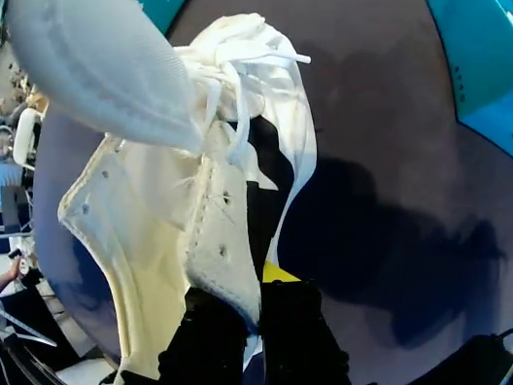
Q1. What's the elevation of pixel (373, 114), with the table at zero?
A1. 0.0 cm

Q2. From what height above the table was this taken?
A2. 18.7 cm

